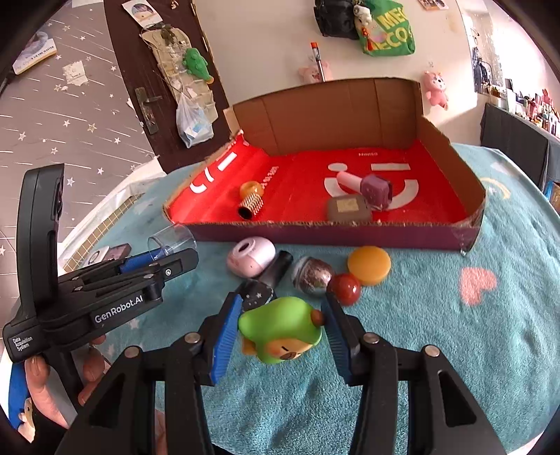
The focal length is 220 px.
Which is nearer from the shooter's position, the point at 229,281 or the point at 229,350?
the point at 229,350

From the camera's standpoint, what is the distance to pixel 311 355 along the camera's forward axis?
14.1cm

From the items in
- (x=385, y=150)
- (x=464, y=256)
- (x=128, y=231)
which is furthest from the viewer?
(x=128, y=231)

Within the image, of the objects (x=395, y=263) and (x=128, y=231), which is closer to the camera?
(x=395, y=263)

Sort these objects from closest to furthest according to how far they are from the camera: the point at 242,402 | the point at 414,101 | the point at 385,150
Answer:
the point at 242,402 → the point at 414,101 → the point at 385,150

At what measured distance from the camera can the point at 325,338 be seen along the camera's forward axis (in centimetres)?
14.9

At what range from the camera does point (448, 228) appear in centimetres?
13.7

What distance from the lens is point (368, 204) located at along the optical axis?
215 millimetres

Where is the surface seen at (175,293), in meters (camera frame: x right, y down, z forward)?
(-0.121, 0.058, 0.222)

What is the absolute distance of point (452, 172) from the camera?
0.570ft

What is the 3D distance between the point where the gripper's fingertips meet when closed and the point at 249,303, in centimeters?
4.9

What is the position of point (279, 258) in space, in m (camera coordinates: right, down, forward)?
(-0.001, 0.014, 0.204)

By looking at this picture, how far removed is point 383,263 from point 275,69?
1.448 meters

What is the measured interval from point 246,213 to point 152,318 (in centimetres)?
17.6

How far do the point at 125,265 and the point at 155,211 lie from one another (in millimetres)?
314

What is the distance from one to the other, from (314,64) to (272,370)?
141.4 centimetres

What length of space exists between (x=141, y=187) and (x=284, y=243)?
775mm

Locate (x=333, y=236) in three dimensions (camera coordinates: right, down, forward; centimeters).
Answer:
(4.8, -0.6, 19.4)

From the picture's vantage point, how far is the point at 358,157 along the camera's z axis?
13.51 inches

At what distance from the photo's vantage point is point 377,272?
0.159m

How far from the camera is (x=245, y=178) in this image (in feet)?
1.188

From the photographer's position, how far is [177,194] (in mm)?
273

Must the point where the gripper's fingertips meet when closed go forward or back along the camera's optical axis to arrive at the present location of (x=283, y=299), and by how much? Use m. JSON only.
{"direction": "back", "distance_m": 0.019}

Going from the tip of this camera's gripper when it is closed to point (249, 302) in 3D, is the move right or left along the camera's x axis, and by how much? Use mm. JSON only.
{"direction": "left", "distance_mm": 27}

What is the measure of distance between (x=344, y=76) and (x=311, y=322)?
1.416 m

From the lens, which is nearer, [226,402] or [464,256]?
[226,402]

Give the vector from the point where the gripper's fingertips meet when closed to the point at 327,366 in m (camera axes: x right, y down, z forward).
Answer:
(0.032, 0.051, 0.003)
